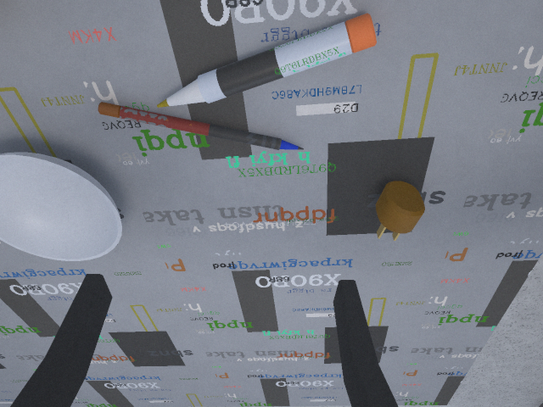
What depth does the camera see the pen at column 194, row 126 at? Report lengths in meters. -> About 0.257 meters
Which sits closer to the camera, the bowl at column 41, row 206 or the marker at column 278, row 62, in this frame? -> The marker
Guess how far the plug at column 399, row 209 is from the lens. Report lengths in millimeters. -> About 272 millimeters
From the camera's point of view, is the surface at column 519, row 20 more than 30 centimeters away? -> No
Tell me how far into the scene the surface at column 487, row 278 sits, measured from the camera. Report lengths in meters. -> About 0.382 meters
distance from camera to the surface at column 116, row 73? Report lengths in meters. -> About 0.239 meters
